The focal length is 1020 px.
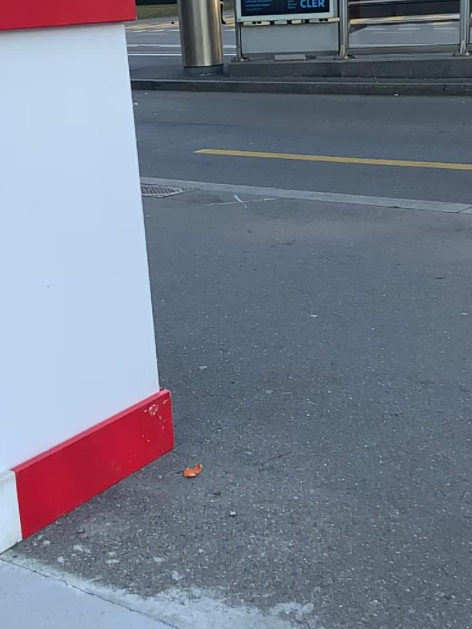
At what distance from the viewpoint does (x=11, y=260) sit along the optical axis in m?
1.91

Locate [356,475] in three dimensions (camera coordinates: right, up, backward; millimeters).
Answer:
(262, -351, -2218)

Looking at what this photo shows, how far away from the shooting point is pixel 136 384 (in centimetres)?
226

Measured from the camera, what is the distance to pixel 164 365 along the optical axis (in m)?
2.97

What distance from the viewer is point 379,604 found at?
173cm

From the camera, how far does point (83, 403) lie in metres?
2.12

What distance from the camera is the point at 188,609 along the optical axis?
1749mm

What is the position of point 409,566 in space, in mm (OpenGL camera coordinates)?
(313, -456, -1842)

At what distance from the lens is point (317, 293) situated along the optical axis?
358 cm

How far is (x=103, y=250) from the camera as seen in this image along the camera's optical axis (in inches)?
83.2

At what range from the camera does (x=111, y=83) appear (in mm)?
2052
